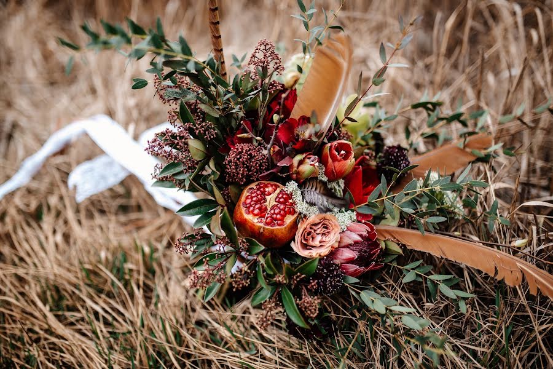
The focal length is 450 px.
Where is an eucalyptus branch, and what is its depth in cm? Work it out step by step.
Location: (380, 72)
Opposite edges: (329, 135), (415, 18)
Apparent size = √((415 − 329)² + (135 − 18)²) = 145 px
Real size ≈ 17.5 cm
Distance = focal length × real size / apparent size = 450 × 17.5 / 145 = 54.3 cm
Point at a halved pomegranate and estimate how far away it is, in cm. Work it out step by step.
Location: (266, 214)
Opposite edges: (246, 187), (287, 242)
Apparent size = √((287 − 246)² + (242 − 187)²) = 69 px
Real size ≈ 8.2 cm
Distance = focal length × real size / apparent size = 450 × 8.2 / 69 = 53.5 cm
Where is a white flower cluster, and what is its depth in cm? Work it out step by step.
Location: (314, 210)
Opposite edges: (284, 190), (353, 221)
Apparent size = √((353 − 284)² + (221 − 190)²) = 76 px
Real size ≈ 9.4 cm
Distance = focal length × real size / apparent size = 450 × 9.4 / 76 = 55.7 cm
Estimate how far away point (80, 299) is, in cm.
77.8
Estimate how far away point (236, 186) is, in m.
0.564
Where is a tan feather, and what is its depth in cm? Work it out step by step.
Location: (325, 82)
Opposite edges: (317, 121), (341, 34)
Apparent size = √((341 − 317)² + (121 − 34)²) = 90 px
Real size ≈ 11.1 cm
Distance = focal length × real size / apparent size = 450 × 11.1 / 90 = 55.5 cm
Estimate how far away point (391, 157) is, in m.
0.619
